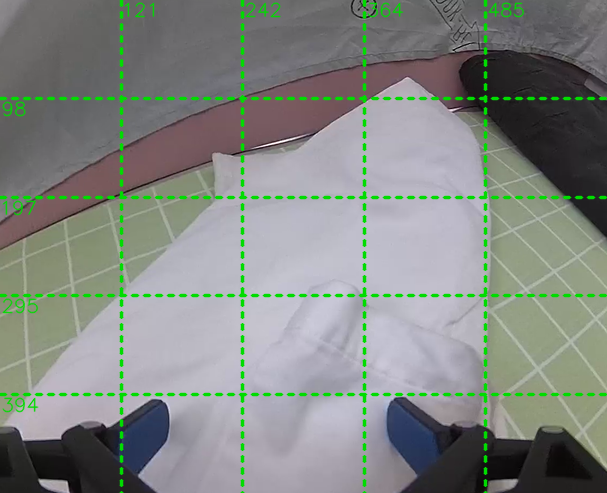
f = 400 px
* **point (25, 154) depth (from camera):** 25.5 cm
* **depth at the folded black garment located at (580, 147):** 32.3 cm
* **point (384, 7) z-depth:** 34.2 cm
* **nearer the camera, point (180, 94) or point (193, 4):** point (193, 4)
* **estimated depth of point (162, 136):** 31.4 cm
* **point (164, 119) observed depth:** 30.9 cm
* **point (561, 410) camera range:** 17.7 cm
